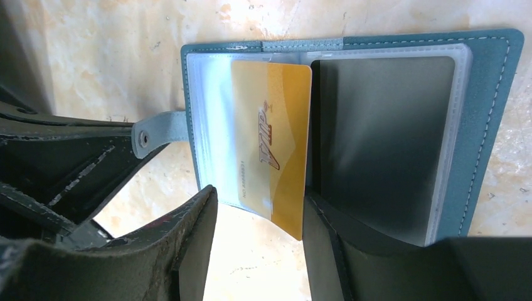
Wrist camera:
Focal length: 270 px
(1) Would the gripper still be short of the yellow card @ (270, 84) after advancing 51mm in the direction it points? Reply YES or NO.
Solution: NO
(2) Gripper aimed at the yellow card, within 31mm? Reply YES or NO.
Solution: NO
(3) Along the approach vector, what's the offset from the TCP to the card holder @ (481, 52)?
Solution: 7mm
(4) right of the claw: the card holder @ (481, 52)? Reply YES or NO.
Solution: YES
